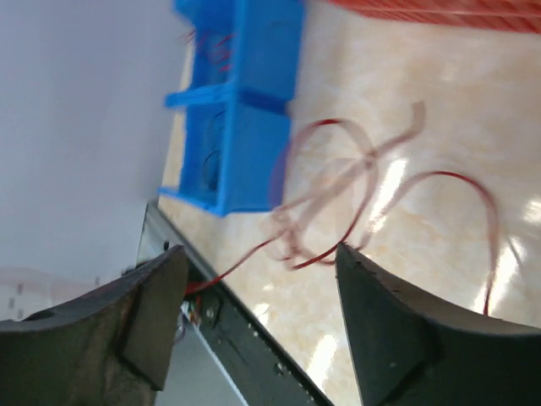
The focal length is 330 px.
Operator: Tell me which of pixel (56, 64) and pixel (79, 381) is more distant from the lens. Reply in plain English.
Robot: Comparing how far pixel (56, 64) and pixel (79, 381) are from the camera, the farther is pixel (56, 64).
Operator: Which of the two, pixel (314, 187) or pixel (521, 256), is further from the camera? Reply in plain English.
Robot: Comparing how far pixel (314, 187) and pixel (521, 256) are from the camera, the farther is pixel (314, 187).
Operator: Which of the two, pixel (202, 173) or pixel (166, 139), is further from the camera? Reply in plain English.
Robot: In this photo, of pixel (202, 173) and pixel (166, 139), the more distant one is pixel (166, 139).
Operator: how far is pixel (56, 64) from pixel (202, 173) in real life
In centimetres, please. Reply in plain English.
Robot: Going straight from pixel (202, 173) to pixel (56, 64) covers 35.8 cm.
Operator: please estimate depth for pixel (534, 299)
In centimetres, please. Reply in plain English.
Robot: The photo places pixel (534, 299) at a depth of 26.3 cm.
